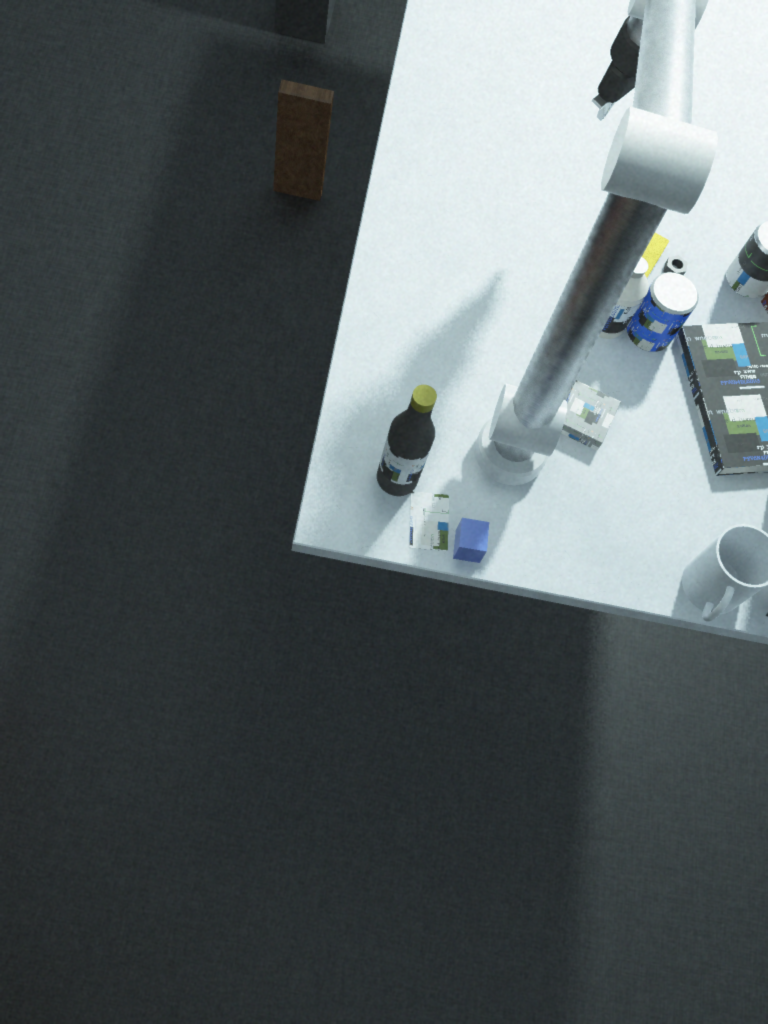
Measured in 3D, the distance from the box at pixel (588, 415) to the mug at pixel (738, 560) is 1 ft.
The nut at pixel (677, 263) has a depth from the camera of 6 ft.
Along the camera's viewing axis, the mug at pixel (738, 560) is 5 ft out.
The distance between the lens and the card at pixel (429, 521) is 5 ft.
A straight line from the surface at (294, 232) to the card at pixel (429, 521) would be 5 ft long.
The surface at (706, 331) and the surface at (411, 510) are 2 ft apart.
